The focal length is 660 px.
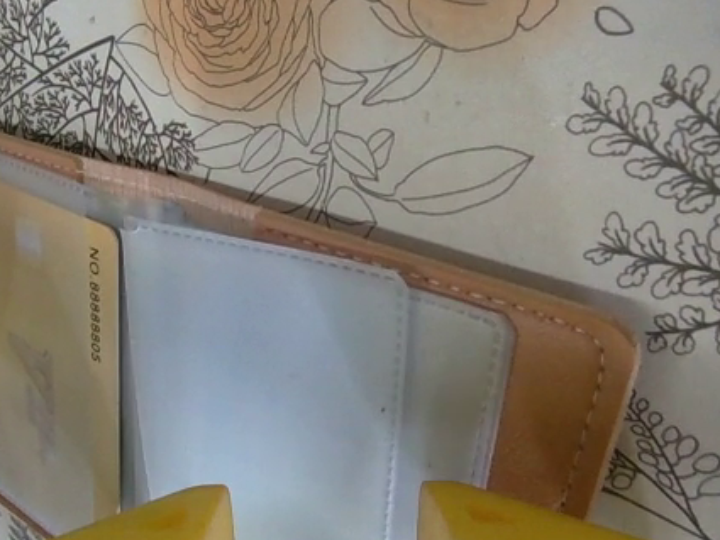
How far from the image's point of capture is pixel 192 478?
0.131m

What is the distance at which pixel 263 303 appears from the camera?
11.1cm

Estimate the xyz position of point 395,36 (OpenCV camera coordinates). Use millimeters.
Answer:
(5, -33, 92)

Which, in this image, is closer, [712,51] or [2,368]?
[712,51]

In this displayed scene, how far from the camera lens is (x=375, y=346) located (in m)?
0.101

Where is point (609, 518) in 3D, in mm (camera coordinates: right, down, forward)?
(35, 35, 94)

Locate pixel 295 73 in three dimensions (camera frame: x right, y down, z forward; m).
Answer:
(-0.010, -0.031, 0.102)

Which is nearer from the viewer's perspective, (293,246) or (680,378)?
(680,378)

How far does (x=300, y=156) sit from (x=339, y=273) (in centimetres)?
2.0

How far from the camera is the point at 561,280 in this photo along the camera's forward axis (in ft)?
0.293

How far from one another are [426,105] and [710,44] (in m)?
0.035

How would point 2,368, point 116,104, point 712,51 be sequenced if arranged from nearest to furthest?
point 712,51
point 116,104
point 2,368

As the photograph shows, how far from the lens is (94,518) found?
153 millimetres

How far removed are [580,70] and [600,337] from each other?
33 mm

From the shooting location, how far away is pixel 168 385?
128 millimetres

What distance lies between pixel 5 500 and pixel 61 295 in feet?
0.271

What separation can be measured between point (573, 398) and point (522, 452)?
0.46 inches

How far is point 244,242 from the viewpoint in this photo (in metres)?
0.110

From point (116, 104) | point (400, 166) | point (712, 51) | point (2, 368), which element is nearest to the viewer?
point (712, 51)

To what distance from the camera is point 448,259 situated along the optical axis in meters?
0.097

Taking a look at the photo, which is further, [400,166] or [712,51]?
[400,166]

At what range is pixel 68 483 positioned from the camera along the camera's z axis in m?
0.157
